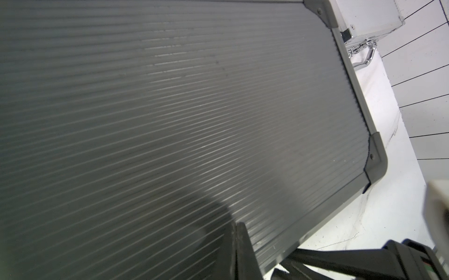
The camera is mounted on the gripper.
Does the dark grey case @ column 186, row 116 lie closer than 13 cm to the tips of the claw? Return JSON.
Answer: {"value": true}
